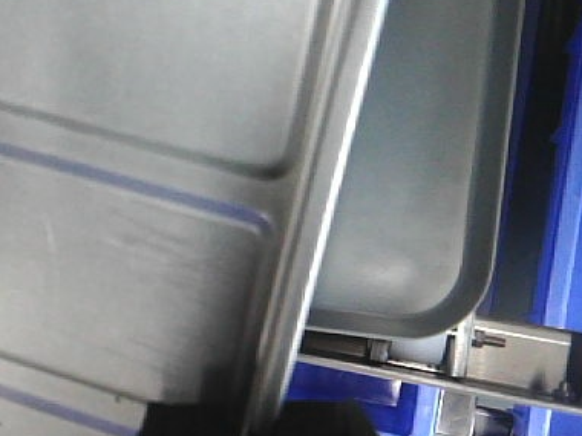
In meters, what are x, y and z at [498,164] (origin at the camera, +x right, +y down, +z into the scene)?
(0.086, -0.022, 0.323)

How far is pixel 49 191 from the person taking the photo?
0.442 ft

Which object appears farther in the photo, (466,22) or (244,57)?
(466,22)

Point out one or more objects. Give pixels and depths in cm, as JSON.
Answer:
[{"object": "silver tray", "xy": [31, 184], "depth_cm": 13.5}]

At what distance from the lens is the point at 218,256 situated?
0.128 m

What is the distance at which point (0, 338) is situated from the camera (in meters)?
0.137

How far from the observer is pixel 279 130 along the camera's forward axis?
0.412 ft

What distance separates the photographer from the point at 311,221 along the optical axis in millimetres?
116

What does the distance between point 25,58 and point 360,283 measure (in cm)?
21.1

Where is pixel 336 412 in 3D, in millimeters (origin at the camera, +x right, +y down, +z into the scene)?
(6, 27, 104)

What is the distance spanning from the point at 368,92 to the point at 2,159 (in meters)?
0.224

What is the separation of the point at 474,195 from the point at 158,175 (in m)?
0.217

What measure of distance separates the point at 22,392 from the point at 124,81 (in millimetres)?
60

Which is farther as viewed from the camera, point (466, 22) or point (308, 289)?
point (466, 22)

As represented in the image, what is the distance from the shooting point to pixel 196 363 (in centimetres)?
12.8

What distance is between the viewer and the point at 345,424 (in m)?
0.100

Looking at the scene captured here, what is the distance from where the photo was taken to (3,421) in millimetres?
138
